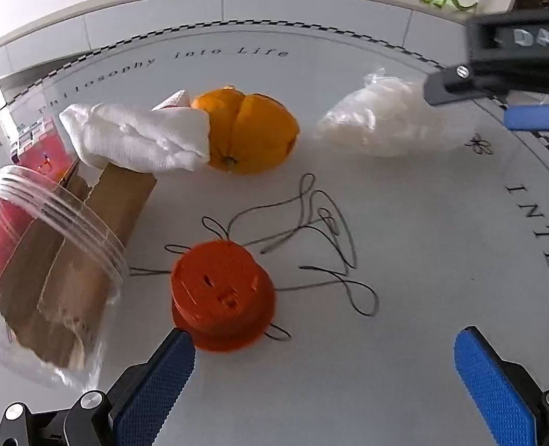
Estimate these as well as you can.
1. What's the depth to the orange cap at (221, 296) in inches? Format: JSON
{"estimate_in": 4.5}
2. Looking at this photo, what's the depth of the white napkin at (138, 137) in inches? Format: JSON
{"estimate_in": 5.0}
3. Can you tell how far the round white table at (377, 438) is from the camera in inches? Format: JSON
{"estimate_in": 4.2}
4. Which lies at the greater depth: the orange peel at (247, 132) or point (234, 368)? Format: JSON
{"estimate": "orange peel at (247, 132)"}
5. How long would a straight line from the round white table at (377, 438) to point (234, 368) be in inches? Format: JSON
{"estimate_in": 2.7}
